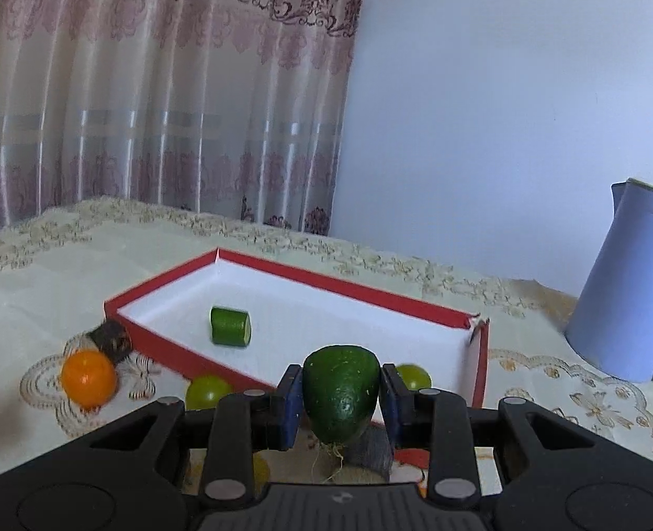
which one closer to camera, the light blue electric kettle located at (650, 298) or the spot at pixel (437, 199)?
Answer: the light blue electric kettle located at (650, 298)
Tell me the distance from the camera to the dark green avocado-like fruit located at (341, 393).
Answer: 121 millimeters
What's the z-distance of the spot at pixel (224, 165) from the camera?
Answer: 1031 millimeters
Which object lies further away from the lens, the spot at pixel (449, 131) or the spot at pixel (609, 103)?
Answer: the spot at pixel (449, 131)
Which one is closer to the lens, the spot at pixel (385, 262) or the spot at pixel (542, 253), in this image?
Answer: the spot at pixel (385, 262)
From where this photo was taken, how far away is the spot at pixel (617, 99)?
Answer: 720 millimeters
